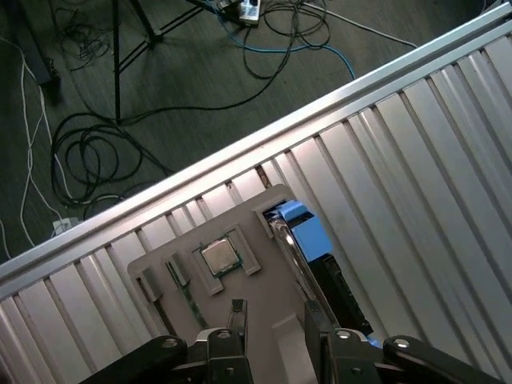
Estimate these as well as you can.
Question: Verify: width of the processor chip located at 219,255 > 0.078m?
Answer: Nope.

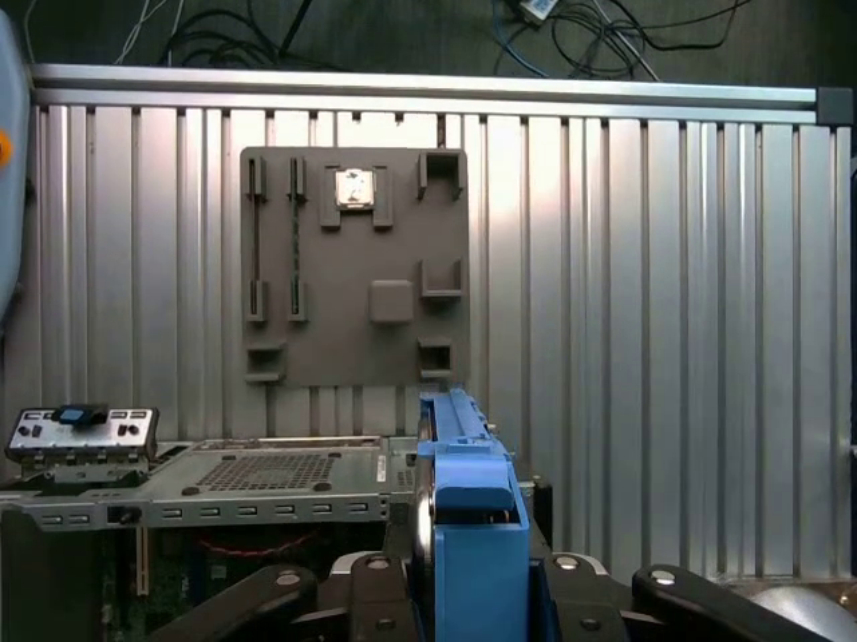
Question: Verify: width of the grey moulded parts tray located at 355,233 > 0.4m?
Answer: Nope.

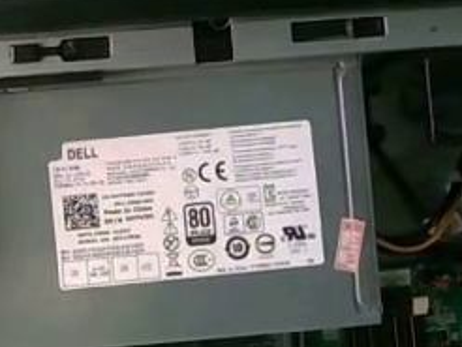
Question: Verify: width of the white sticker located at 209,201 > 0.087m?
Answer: Nope.

